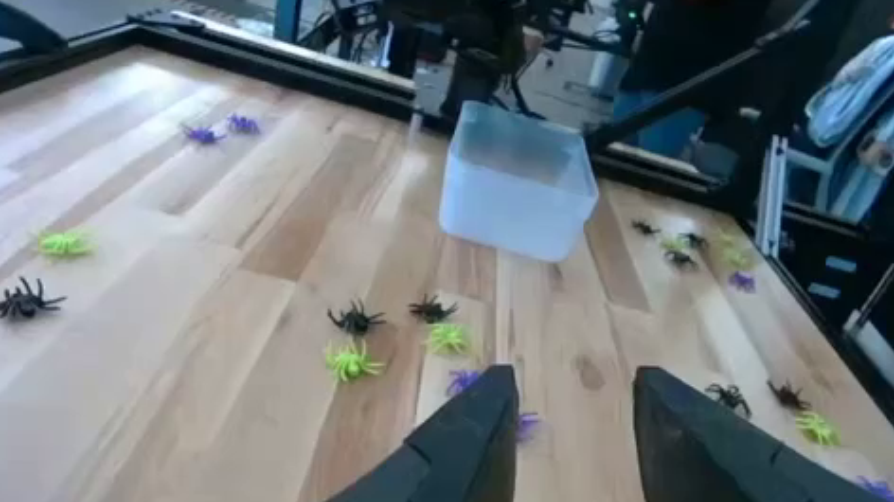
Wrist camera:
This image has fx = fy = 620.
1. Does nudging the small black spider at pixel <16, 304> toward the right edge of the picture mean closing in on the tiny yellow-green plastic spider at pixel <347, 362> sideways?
Yes.
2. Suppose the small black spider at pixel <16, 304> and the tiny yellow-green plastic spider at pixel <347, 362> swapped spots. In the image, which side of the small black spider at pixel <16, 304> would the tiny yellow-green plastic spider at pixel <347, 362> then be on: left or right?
Left.
